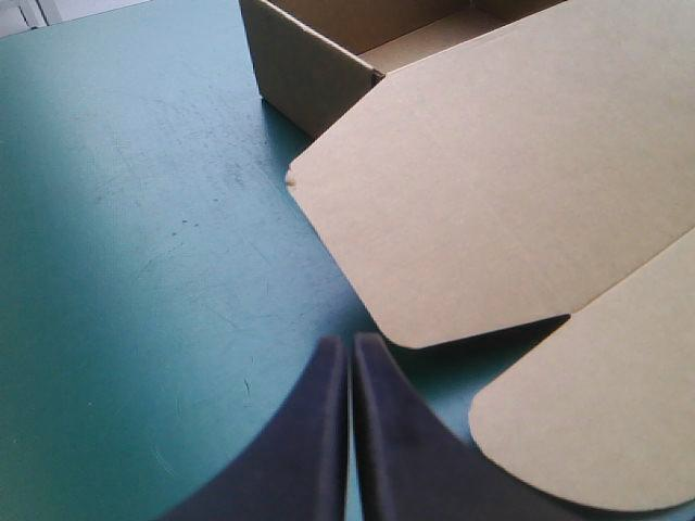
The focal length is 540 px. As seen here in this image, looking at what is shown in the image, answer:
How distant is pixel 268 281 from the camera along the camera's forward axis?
37.5cm

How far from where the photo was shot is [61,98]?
0.558 m

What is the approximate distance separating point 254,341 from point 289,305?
0.112 ft

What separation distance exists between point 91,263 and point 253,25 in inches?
9.56

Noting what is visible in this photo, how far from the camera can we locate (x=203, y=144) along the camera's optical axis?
0.493 meters

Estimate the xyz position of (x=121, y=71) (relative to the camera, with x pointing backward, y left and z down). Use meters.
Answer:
(-0.593, 0.244, -0.178)

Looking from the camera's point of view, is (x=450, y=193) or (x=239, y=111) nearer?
(x=450, y=193)

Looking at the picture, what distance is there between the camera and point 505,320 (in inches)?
11.18

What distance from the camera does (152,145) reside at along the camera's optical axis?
49.4cm

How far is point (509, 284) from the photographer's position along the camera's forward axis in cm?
28.7

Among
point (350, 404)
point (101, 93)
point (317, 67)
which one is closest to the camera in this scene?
point (350, 404)

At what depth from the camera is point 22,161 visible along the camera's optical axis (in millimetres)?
482

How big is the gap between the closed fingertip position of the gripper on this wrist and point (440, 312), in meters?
0.172

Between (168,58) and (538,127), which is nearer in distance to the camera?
(538,127)

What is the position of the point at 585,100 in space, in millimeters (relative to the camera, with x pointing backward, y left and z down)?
(-311, -139, -77)

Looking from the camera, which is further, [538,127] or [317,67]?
[317,67]

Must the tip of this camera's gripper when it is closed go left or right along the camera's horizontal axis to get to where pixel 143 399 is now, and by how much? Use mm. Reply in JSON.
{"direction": "left", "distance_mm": 118}

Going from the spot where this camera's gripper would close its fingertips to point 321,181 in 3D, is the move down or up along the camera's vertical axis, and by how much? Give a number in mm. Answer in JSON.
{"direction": "up", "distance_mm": 63}

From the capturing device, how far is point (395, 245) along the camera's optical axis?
0.298 m

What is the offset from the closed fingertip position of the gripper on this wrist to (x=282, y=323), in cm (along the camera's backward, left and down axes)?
(-22.9, 4.1, 2.7)

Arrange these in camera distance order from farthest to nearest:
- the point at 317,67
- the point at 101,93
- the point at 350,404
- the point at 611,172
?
1. the point at 101,93
2. the point at 317,67
3. the point at 611,172
4. the point at 350,404

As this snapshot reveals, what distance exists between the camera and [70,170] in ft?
1.547

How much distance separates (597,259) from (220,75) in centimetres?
44.0

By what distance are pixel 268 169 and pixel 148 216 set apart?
10.6 cm

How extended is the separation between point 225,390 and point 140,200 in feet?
0.646

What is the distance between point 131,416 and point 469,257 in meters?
0.210

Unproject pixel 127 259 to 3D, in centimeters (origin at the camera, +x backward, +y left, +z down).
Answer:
(-39.4, 15.8, 1.9)
